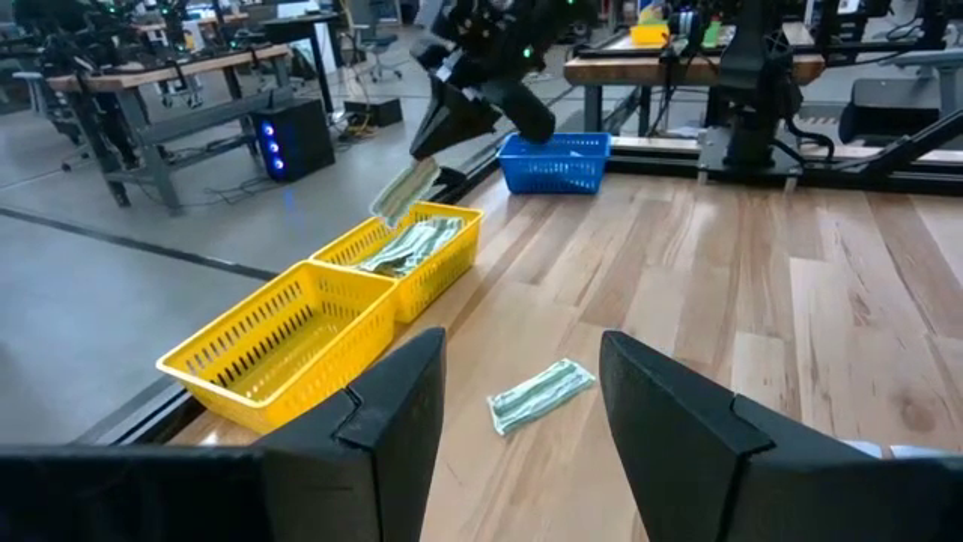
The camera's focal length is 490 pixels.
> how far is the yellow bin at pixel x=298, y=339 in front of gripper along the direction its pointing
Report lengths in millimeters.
299 millimeters.
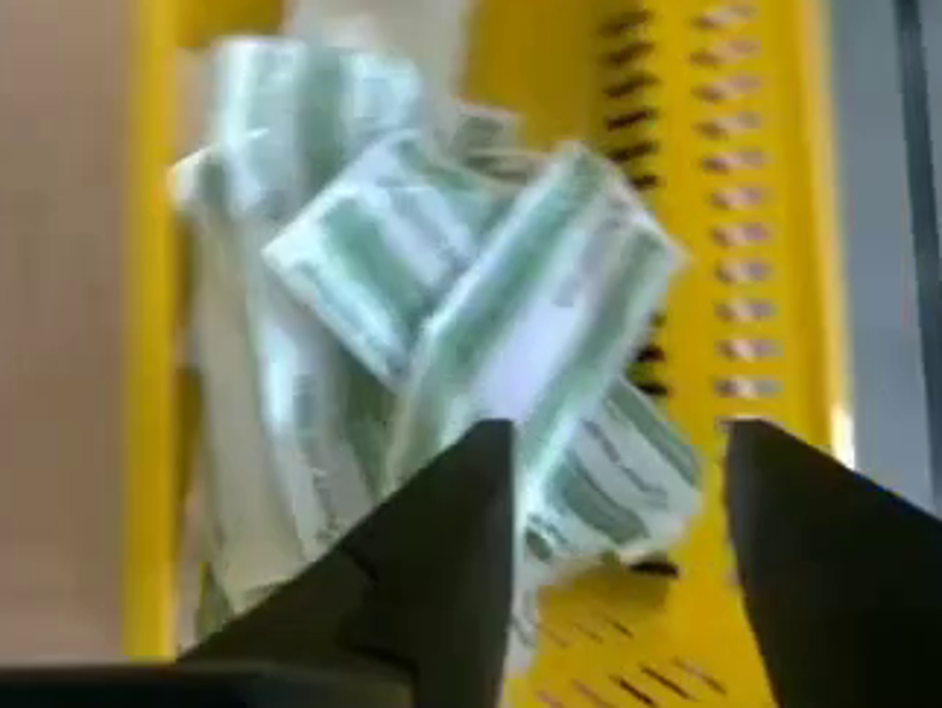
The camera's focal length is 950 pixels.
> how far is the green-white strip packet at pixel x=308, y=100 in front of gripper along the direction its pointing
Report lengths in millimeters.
43 millimeters.
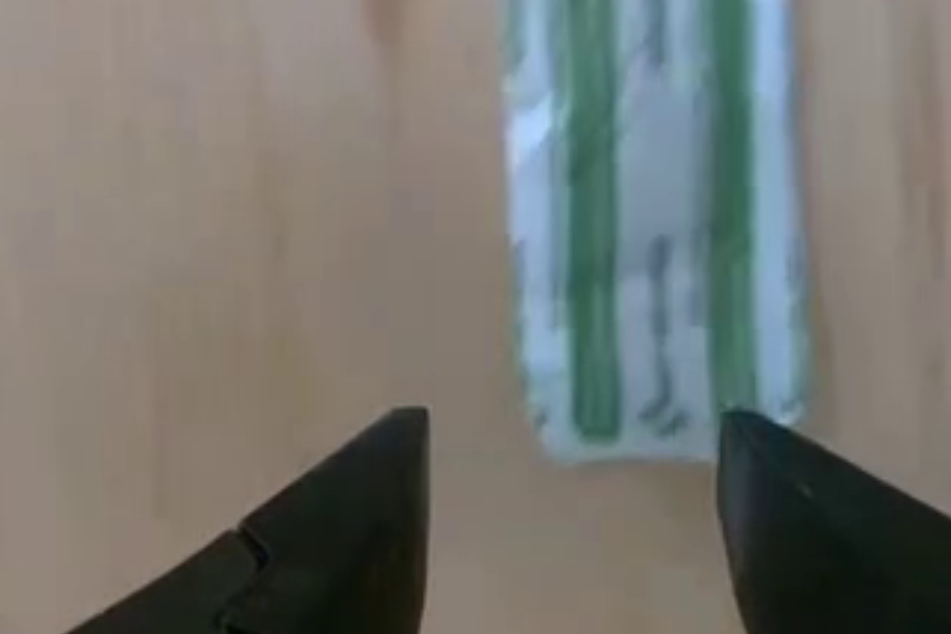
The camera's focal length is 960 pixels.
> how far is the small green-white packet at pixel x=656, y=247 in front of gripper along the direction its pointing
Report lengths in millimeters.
36 millimeters.
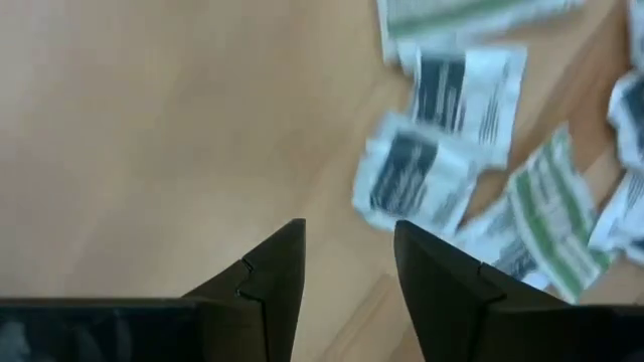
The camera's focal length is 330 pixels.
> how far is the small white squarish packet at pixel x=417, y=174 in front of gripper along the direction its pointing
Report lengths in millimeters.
43 millimeters.
